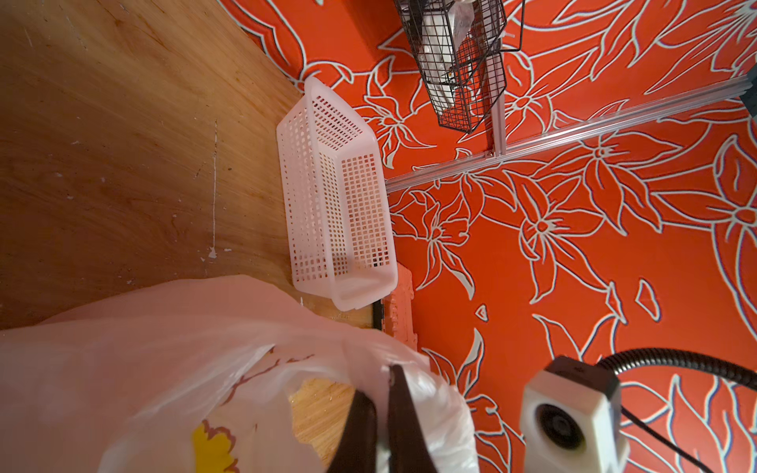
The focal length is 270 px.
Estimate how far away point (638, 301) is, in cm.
61.2
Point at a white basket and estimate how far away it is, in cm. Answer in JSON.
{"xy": [343, 257], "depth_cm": 59.2}
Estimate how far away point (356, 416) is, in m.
0.07
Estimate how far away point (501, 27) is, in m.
0.45
